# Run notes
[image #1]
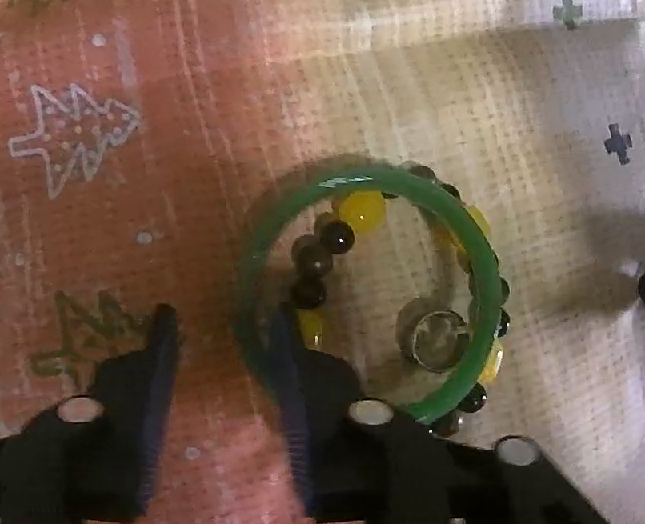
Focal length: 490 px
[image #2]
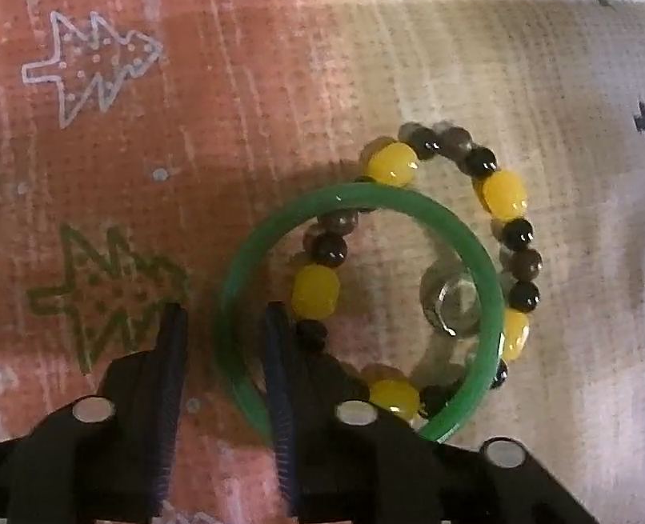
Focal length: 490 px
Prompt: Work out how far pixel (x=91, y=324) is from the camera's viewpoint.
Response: Depth: 113 mm.

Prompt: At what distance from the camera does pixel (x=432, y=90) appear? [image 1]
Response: Roughly 153 mm.

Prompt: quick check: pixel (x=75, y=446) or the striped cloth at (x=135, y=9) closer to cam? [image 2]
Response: Pixel (x=75, y=446) sits closer.

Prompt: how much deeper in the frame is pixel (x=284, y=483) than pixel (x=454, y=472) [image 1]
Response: Pixel (x=284, y=483) sits 56 mm further back.

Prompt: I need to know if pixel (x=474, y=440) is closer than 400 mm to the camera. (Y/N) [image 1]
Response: Y.

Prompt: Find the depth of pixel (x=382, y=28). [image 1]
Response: 152 mm or so.

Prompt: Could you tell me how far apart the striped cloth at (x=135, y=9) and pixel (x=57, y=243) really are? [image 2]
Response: 73 mm or so.

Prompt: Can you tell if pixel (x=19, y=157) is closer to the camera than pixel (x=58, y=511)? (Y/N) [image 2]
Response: N.

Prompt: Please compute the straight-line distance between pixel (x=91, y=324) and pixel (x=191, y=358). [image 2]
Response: roughly 27 mm

